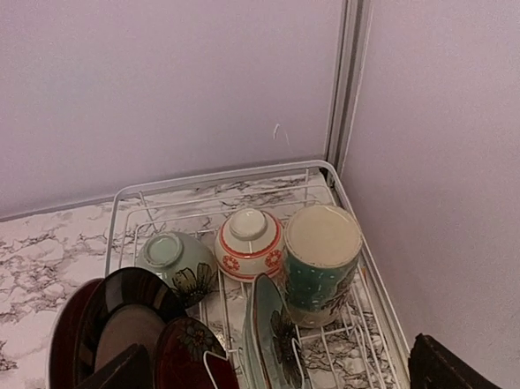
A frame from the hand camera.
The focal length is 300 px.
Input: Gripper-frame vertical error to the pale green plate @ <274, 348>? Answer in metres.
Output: down 0.088
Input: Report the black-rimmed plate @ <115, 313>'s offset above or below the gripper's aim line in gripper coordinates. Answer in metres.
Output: down 0.069
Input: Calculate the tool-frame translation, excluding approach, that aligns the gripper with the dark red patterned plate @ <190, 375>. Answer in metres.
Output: left 0.079; down 0.157
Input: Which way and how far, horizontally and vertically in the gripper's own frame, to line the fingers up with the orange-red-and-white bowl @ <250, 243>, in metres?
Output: left 0.031; down 0.118
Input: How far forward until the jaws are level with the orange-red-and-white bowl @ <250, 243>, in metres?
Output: 0.265
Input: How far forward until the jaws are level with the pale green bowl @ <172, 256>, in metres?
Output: 0.237
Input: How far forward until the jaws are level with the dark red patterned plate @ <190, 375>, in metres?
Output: 0.093
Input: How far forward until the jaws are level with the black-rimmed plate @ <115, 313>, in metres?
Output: 0.083
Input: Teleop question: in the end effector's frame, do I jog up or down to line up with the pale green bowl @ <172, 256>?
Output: down
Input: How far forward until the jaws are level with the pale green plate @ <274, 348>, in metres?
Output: 0.075
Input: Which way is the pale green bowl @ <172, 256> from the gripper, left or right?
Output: left
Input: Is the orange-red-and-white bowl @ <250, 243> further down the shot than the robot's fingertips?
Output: no
